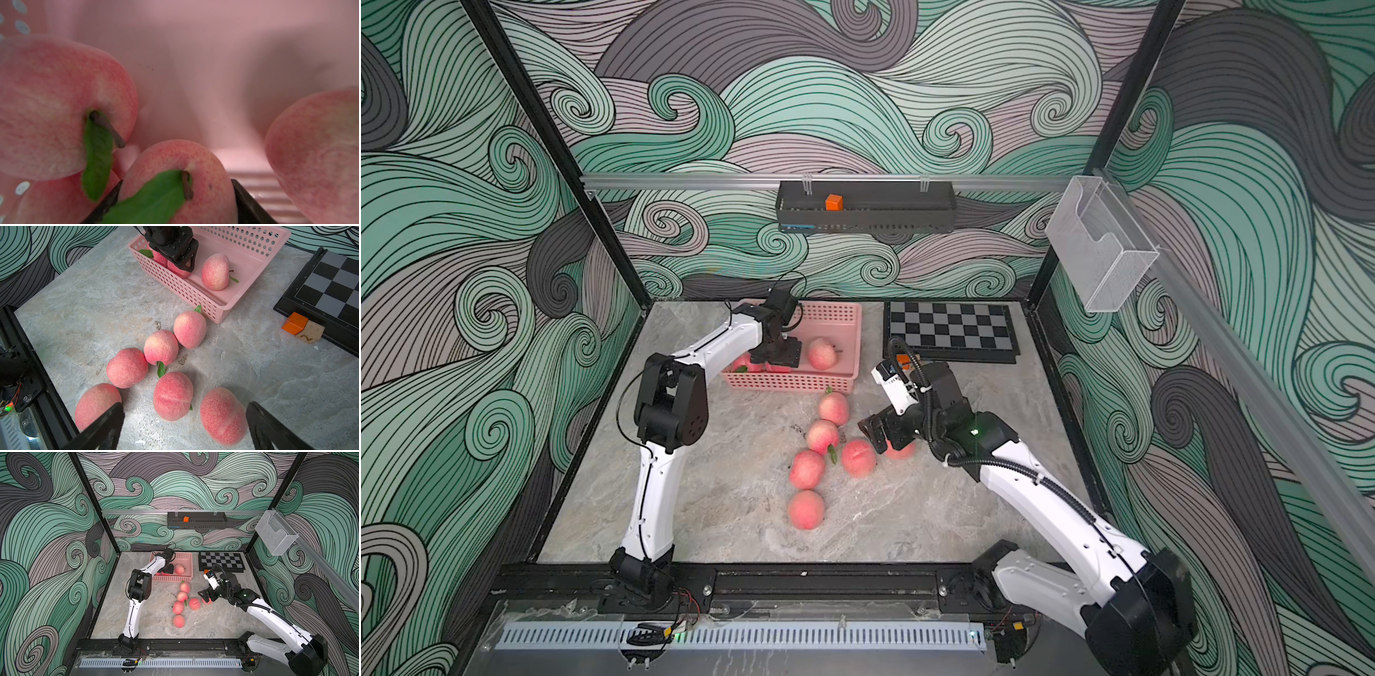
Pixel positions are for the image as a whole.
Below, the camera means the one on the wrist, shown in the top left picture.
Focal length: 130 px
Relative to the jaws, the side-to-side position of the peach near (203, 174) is 1.5 cm right.
